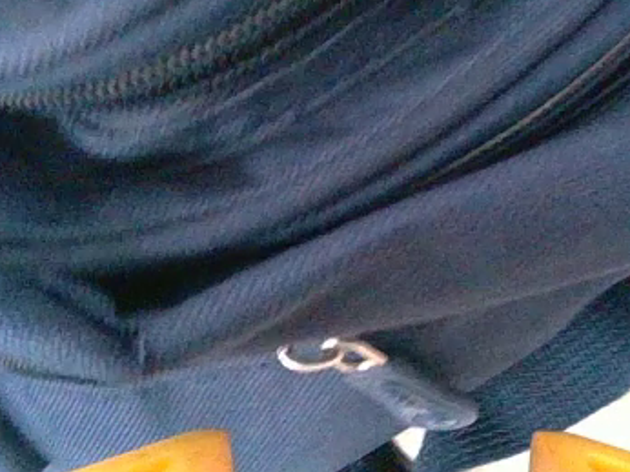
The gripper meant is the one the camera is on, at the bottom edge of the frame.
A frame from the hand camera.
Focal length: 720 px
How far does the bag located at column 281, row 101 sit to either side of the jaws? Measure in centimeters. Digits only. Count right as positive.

-1.3

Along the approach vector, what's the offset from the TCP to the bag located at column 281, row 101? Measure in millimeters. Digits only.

18

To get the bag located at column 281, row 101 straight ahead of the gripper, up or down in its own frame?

up

